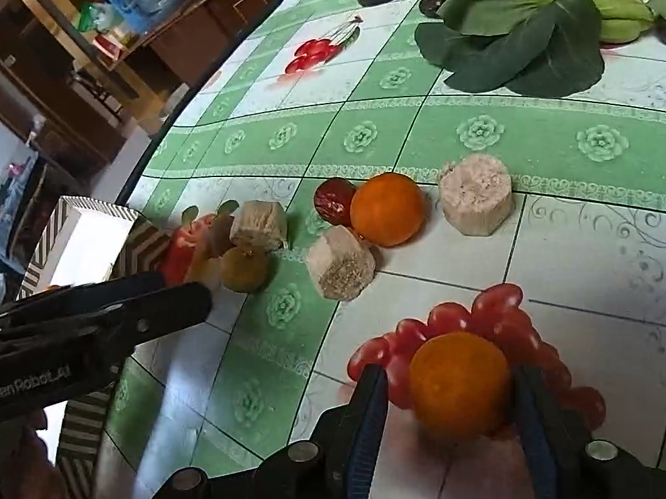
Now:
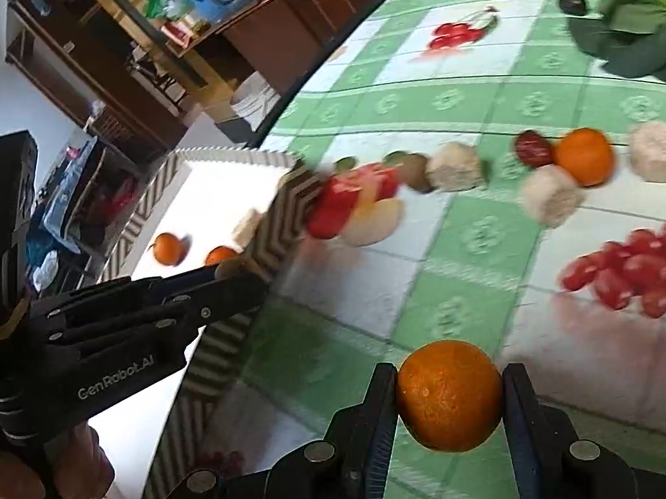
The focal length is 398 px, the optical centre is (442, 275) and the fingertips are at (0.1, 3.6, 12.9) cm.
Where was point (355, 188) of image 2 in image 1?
[191, 243]
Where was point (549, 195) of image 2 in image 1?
[327, 268]
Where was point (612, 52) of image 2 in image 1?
[460, 61]
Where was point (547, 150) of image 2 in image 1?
[341, 205]
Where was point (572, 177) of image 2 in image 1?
[363, 239]
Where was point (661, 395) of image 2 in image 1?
out of view
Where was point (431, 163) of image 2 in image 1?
[233, 225]
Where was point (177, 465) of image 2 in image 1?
out of view
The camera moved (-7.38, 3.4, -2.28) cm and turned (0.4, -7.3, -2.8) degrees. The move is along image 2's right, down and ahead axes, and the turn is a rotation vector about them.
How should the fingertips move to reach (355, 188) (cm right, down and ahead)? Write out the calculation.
Match in image 1: (191, 243)
Lens distortion: too large to triangulate
Depth by eye ≈ 26.8 cm
Right of the camera ≈ -6.1 cm
Down from the camera ≈ -6.1 cm
Offset = (right, down, depth) − fingertips = (-6.1, -6.1, 26.8) − (0.1, 3.6, 12.9) = (-6.2, -9.7, 13.9) cm
Between the fingers? no
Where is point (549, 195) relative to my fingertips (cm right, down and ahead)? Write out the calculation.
Match in image 1: (327, 268)
Lens distortion: small
With the camera's turn undone = (327, 268) rotated by (-0.4, 7.3, 2.8) degrees = (381, 267)
Shift in x = 381 − 549 = -168 px
Pixels from centre = 381 − 442 = -61 px
Depth = (focal length × move right − pixels from centre × move ahead) ÷ shift = (398 × (-7.38) − (-61) × (-2.28)) ÷ (-168) = (-2937.24 − 139.08) ÷ (-168) = -3076.32 ÷ (-168) = 18.3 cm
Right of the camera ≈ 5.1 cm
Down from the camera ≈ -3.9 cm
Offset = (right, down, depth) − fingertips = (5.1, -3.9, 18.3) − (0.1, 3.6, 12.9) = (5.0, -7.5, 5.4) cm
Between the fingers? no
